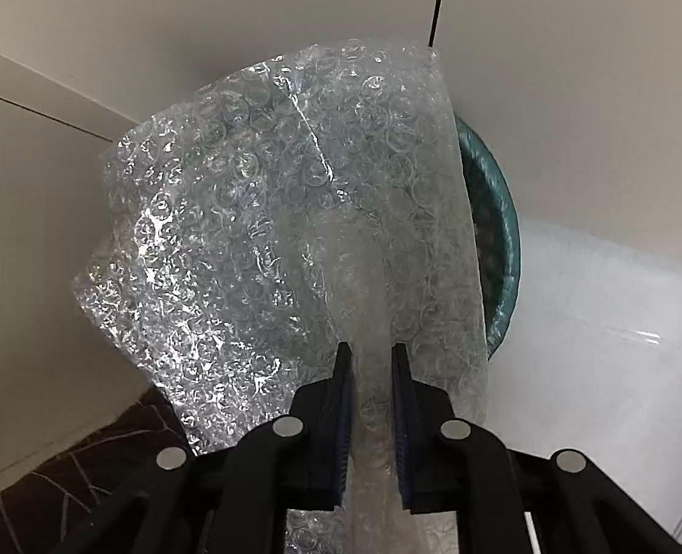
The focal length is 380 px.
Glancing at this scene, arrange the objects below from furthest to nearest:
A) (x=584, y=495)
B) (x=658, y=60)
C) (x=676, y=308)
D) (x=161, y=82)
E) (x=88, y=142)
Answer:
1. (x=676, y=308)
2. (x=88, y=142)
3. (x=161, y=82)
4. (x=658, y=60)
5. (x=584, y=495)

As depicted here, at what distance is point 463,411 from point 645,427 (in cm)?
75.3

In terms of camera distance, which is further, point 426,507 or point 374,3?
point 374,3

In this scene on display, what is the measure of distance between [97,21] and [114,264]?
19.6 centimetres

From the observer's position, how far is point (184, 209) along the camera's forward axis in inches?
6.82

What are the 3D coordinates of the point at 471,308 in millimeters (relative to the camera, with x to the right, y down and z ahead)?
(51, 13, 142)

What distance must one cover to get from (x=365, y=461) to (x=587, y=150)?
284 mm

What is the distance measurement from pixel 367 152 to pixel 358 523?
16.1 cm

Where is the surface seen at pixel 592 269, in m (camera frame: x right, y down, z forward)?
(0.437, -0.010, 0.548)

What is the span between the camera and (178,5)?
17.4cm

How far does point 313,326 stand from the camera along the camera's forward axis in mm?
149

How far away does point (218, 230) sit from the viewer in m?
0.167

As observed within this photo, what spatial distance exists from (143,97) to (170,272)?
0.355 meters

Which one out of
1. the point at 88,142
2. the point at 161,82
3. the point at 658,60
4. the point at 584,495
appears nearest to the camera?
the point at 584,495

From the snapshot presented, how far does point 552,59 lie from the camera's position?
0.499ft

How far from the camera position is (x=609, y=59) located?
12.7 centimetres

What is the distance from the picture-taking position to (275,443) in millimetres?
74

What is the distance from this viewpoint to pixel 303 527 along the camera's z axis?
127 mm

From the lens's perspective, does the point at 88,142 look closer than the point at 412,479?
No

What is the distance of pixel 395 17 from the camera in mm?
162

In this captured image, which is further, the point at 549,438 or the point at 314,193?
the point at 549,438

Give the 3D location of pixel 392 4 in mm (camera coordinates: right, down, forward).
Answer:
(23, -137, 151)

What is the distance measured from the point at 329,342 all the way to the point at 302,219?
54 millimetres
